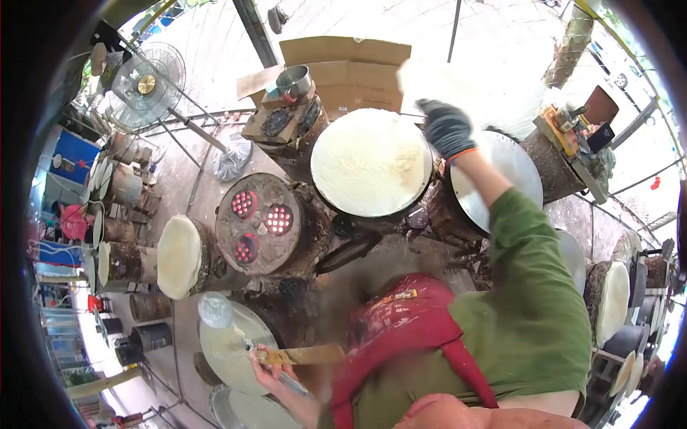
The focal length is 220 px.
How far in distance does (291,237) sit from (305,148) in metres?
0.408

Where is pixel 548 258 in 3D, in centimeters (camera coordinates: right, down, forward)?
(27.6, 4.5, 22.9)

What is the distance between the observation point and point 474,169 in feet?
1.064

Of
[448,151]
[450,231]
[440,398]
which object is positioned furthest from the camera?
[450,231]

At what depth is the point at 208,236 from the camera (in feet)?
2.619

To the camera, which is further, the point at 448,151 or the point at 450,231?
the point at 450,231

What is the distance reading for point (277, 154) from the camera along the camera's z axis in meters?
0.859

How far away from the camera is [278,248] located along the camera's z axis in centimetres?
67.8

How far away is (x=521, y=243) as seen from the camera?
298 mm

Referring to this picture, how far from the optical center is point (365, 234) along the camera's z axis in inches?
45.47

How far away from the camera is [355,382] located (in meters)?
0.253

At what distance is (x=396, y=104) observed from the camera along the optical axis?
145.0 centimetres

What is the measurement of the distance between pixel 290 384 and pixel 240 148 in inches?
69.35

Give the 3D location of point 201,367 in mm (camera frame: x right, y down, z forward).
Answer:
(-1086, 968, 998)

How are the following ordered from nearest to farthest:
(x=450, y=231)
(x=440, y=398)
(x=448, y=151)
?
(x=440, y=398) → (x=448, y=151) → (x=450, y=231)

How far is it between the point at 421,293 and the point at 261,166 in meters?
1.518

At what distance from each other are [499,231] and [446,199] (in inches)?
19.29

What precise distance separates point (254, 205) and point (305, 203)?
7.28 inches

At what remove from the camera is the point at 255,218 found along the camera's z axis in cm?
69.8

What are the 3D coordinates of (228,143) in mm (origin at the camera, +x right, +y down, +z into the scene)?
(-1126, -734, 1560)

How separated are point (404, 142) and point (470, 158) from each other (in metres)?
0.378

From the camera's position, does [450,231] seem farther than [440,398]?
Yes
